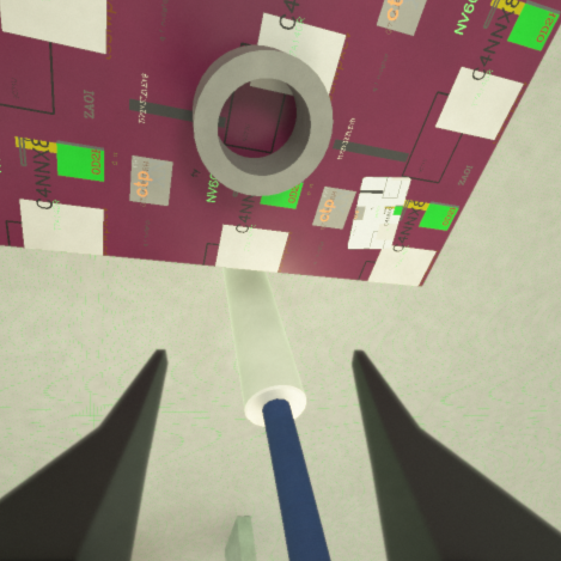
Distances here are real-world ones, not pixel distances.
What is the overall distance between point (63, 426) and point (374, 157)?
1903 mm

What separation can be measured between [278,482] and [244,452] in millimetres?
1836

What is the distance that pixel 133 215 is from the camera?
14.81 inches

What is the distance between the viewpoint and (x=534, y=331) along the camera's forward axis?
2.045 metres

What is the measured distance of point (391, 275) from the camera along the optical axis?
491 millimetres

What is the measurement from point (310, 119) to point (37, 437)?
79.56 inches

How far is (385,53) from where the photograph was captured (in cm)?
34.0

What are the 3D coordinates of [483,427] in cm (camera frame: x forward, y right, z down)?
(250.3, 124.4, 90.0)

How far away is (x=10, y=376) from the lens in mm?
1524

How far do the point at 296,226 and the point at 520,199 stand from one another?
146.4cm

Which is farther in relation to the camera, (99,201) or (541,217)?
(541,217)

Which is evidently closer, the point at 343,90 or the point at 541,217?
the point at 343,90

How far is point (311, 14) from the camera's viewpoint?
31.1 centimetres

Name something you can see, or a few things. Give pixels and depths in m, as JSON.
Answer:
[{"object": "card", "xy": [378, 212], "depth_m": 0.432}]

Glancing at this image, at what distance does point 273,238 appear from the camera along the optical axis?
425 mm

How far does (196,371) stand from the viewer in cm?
172.2

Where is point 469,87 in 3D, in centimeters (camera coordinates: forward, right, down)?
(37.4, 17.9, -18.3)
